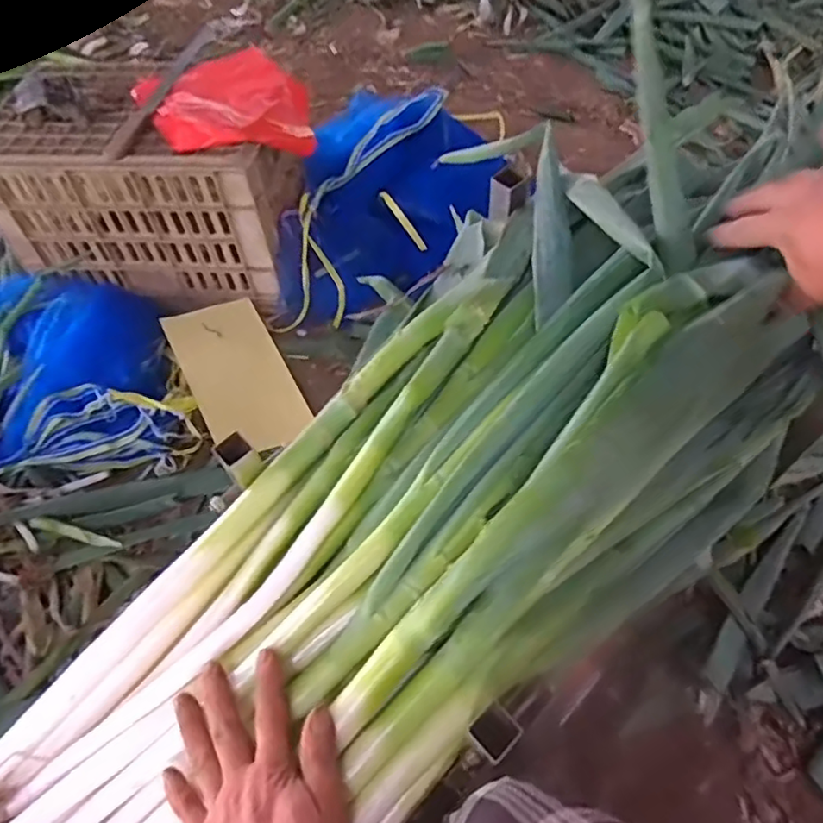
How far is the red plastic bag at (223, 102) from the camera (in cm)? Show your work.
Endpoints: (131, 96), (309, 103)
Actual size ≈ 30.3 cm
Size in the image = √((309 − 131)² + (103 − 96)²) = 178 px
Focal length ≈ 610 px
Distance from the camera = focal length × actual size ÷ size in the image = 610 × 30.3 ÷ 178 = 103.8 cm
